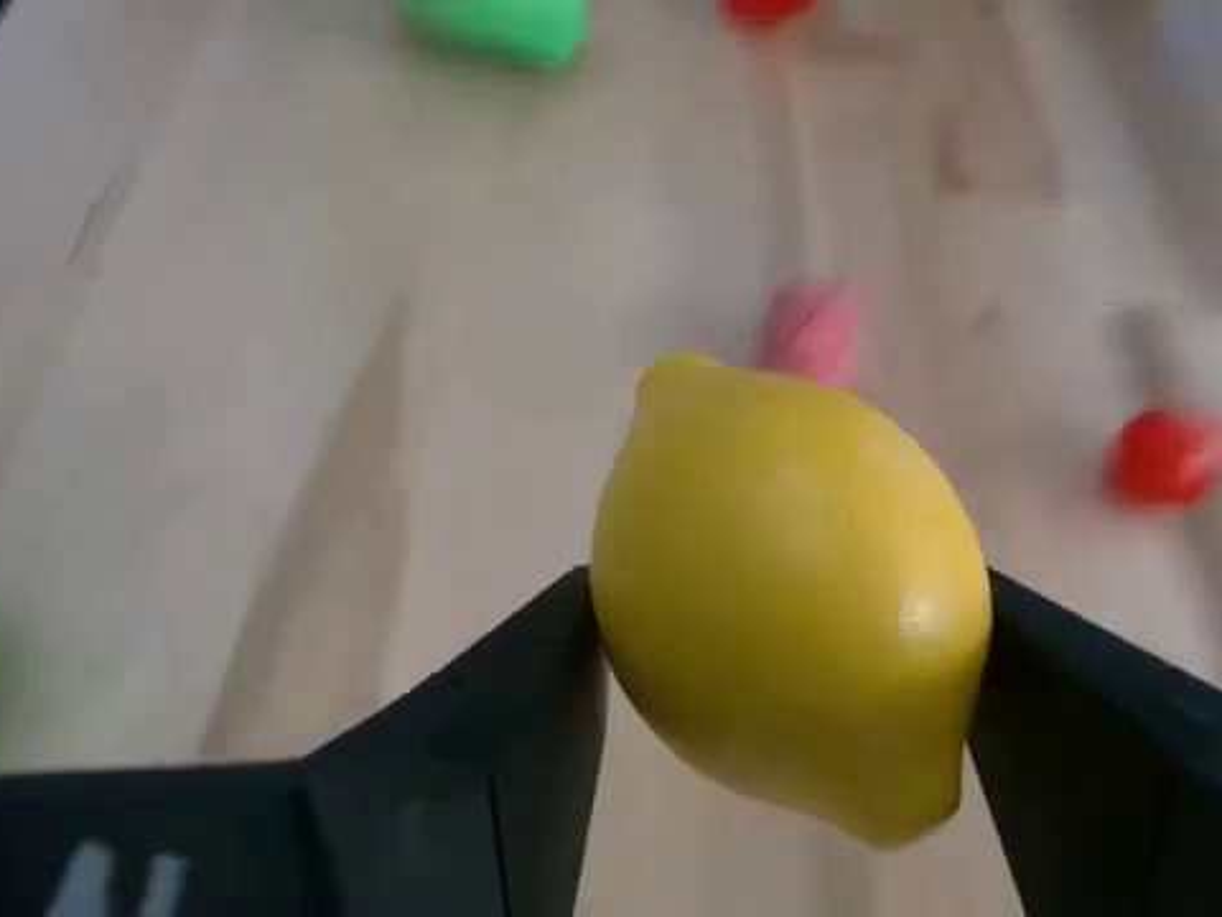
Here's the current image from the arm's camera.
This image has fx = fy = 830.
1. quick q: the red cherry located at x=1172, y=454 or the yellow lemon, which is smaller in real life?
The red cherry.
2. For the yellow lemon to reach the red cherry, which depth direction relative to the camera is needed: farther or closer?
Farther.
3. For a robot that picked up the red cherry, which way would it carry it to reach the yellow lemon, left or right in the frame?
Left.
